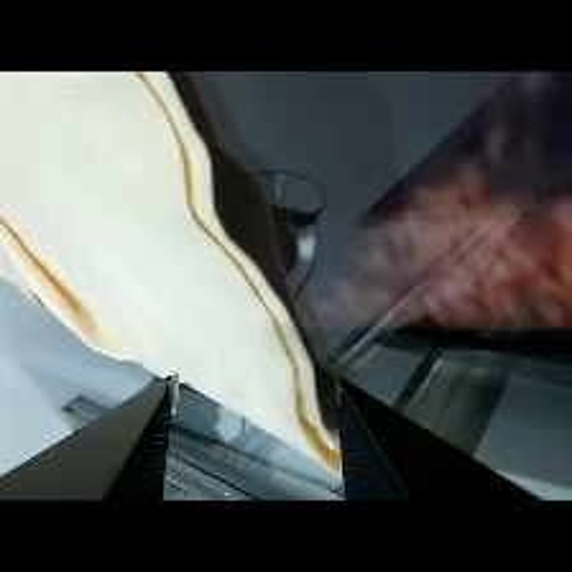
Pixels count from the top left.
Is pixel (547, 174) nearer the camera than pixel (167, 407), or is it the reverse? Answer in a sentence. Pixel (547, 174) is closer to the camera.
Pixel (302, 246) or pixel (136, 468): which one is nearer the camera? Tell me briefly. Pixel (136, 468), it seems.
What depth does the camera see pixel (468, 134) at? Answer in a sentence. The camera is 5.4 inches from pixel (468, 134).
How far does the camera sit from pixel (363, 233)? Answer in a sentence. The camera is 7.3 inches from pixel (363, 233).
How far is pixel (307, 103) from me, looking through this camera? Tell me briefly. Estimated at 6.6 inches.
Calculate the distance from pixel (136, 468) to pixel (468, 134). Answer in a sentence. That's roughly 4.6 inches.
